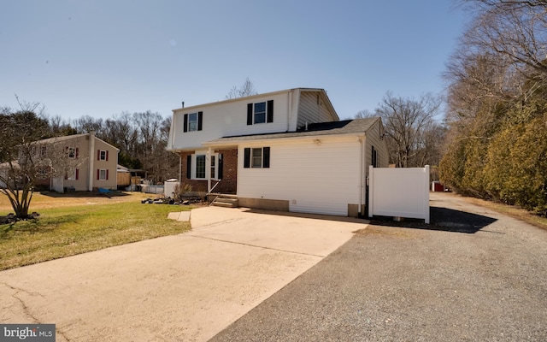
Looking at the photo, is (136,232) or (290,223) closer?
(136,232)

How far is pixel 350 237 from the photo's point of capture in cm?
686

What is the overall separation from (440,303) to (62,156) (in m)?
16.7

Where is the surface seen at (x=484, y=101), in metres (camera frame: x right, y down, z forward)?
(13.67, -4.52, 17.64)

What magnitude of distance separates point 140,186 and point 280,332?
1416 inches

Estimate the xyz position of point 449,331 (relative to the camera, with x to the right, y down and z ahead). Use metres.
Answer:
(1.69, 1.53, 2.60)

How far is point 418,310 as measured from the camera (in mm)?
3012

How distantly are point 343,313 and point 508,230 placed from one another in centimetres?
776

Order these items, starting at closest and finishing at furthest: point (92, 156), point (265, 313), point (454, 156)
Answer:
point (265, 313) < point (454, 156) < point (92, 156)

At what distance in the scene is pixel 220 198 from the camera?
1365 centimetres

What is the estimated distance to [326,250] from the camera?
554 centimetres

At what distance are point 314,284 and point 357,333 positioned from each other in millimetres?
1235

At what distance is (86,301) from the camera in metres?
3.17

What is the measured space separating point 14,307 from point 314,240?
5194 mm

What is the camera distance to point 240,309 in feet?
10.0

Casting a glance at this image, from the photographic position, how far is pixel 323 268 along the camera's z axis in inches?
176

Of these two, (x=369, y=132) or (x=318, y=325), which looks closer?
(x=318, y=325)

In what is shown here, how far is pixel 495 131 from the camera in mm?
16594

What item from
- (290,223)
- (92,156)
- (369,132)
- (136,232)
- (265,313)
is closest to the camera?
(265,313)

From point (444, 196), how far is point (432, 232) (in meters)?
19.1

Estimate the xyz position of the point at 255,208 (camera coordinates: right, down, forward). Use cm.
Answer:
(-80, 171, 1248)

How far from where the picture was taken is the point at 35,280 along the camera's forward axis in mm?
3783
